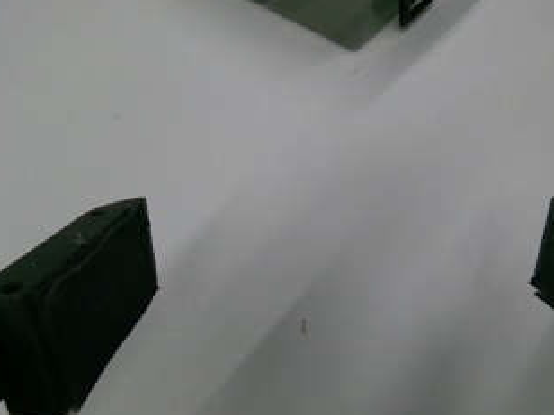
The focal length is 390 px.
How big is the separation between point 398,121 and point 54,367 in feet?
0.461

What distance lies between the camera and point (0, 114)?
20.5 centimetres

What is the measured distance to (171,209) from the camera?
0.519 ft

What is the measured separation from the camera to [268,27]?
0.202m

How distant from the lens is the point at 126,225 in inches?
3.30

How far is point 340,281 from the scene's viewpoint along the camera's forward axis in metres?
0.131

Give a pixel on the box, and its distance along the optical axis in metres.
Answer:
(342, 15), 0.170 metres

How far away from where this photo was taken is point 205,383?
12.3 cm

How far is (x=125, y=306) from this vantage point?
0.271 ft

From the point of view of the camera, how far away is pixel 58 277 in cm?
6.6

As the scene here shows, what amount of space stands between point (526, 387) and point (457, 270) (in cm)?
3.8

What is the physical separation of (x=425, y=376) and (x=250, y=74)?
14.8 centimetres

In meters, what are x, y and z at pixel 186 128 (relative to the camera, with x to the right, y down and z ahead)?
(-0.040, -0.035, 0.178)

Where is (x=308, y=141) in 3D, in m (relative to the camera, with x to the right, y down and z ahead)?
(0.013, -0.028, 0.162)

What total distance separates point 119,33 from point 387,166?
167 millimetres

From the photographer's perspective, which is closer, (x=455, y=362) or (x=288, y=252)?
(x=455, y=362)

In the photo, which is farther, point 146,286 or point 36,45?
point 36,45

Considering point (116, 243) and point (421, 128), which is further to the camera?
point (421, 128)
